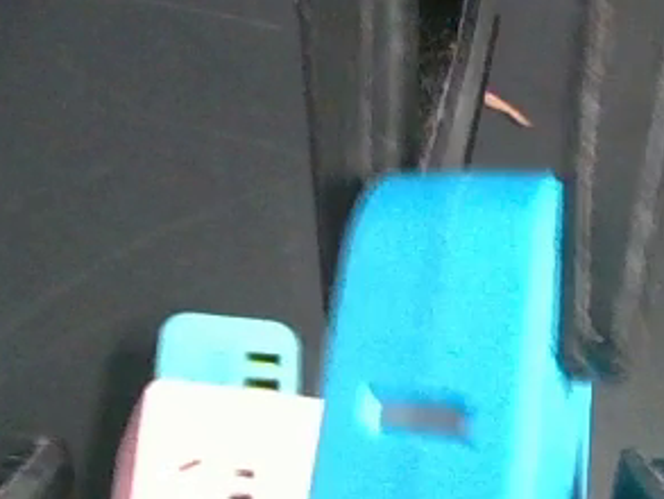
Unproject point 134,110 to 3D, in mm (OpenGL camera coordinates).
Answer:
(-87, 62, -393)

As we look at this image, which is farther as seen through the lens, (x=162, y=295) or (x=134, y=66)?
(x=134, y=66)

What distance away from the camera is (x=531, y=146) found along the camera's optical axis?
43.8 cm

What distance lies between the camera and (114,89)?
0.395 m

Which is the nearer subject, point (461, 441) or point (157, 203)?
point (461, 441)

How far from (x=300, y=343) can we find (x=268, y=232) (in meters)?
0.051

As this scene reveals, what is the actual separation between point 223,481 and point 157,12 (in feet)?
0.860

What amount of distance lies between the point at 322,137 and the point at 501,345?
1.15 inches

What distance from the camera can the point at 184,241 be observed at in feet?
1.209

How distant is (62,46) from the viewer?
1.313ft

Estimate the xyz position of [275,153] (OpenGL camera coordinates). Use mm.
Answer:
(-25, 43, -400)

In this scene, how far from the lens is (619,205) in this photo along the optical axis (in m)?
0.075

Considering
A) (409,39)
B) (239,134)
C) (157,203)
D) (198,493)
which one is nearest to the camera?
(409,39)

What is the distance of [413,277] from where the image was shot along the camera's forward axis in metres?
0.073

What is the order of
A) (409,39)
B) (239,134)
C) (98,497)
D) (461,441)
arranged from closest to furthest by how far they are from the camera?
1. (461,441)
2. (409,39)
3. (98,497)
4. (239,134)

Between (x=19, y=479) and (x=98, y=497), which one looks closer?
(x=19, y=479)

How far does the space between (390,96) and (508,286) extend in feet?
0.081

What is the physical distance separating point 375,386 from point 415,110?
3.4 cm

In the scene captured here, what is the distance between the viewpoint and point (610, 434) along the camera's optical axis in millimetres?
372

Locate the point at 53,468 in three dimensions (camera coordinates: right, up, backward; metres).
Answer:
(-0.030, -0.023, -0.097)

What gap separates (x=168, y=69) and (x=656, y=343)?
253 mm

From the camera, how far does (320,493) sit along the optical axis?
0.068 m

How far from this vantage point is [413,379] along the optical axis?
0.070m
